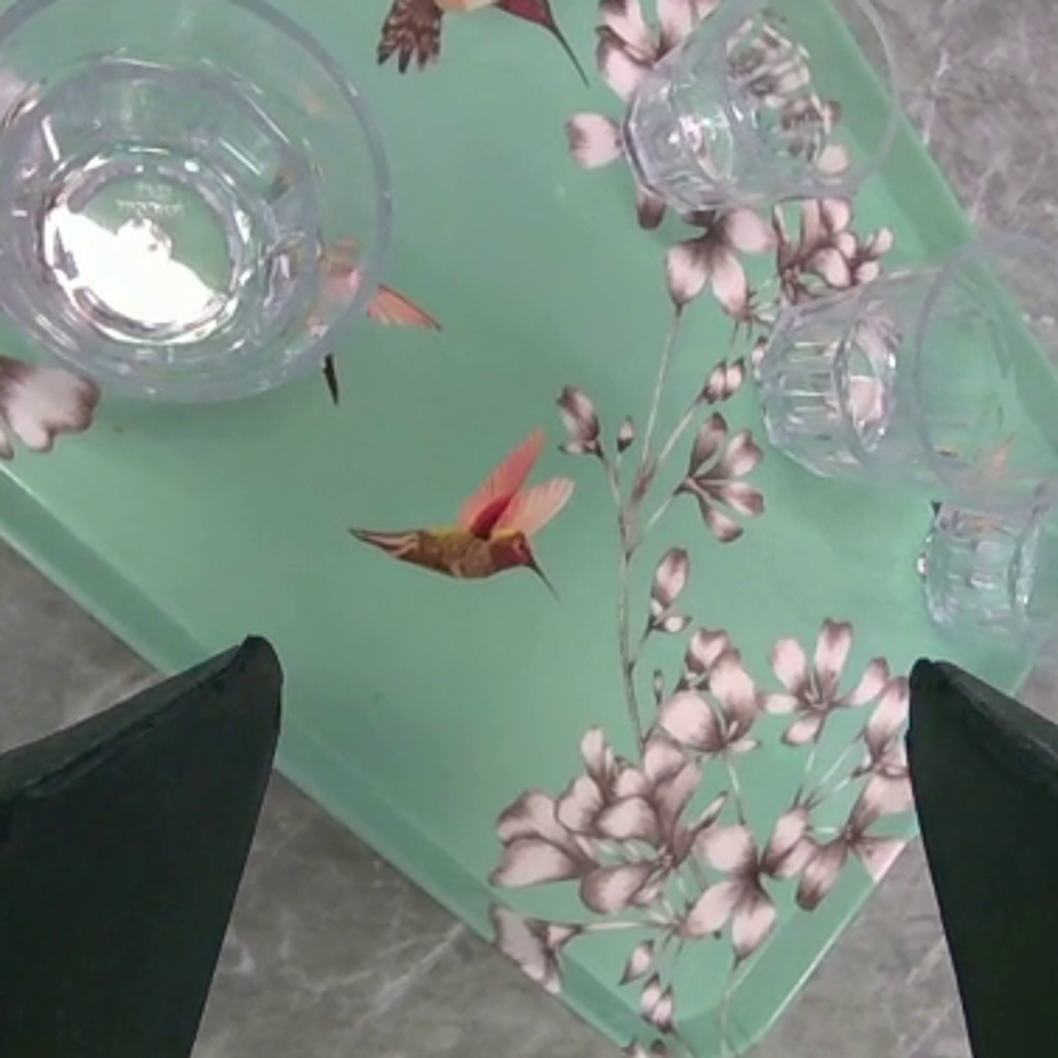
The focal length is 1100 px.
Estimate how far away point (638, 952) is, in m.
0.393
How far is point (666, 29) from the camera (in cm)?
36.2
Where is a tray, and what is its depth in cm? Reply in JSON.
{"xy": [641, 767], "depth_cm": 38.5}
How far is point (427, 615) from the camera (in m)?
0.342
